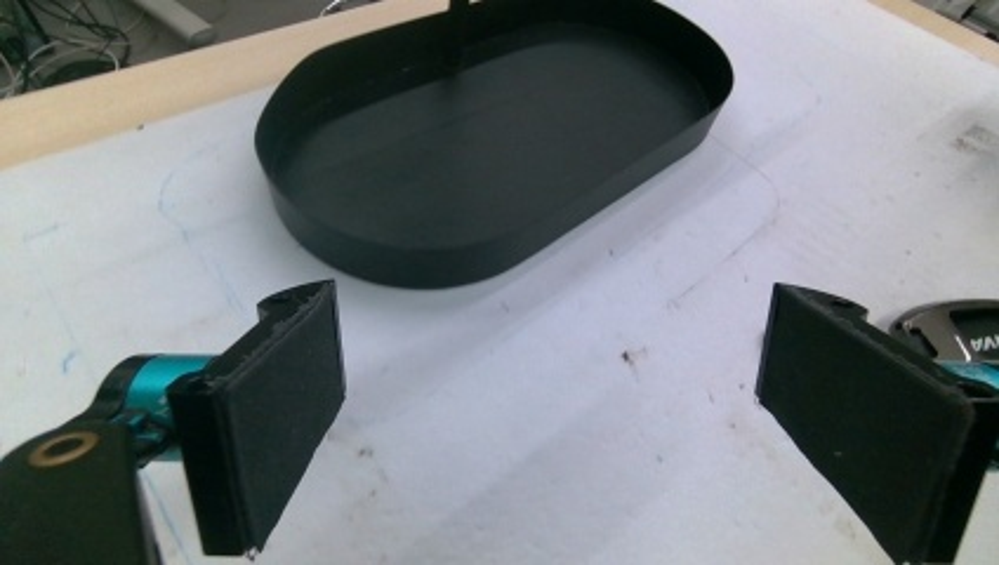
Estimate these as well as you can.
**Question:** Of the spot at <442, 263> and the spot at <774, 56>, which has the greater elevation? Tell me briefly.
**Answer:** The spot at <442, 263> is higher.

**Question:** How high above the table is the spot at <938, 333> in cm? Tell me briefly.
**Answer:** It's 1.9 cm up.

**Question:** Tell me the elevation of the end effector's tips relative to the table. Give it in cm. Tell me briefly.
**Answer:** The tips are 9.8 cm up.

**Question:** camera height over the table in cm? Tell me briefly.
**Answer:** It's 19.3 cm up.

